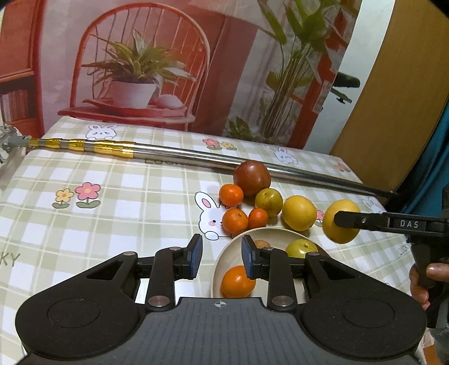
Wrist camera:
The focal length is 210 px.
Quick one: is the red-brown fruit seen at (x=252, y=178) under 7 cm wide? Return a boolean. True
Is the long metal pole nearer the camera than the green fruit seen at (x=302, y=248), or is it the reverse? The green fruit.
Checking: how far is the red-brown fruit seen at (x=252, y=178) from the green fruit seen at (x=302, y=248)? 13.6 cm.
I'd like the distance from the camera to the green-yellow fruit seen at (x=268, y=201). 31.3 cm.
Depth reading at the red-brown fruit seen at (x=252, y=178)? 33.0 cm.
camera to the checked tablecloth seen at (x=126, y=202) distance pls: 27.9 cm.
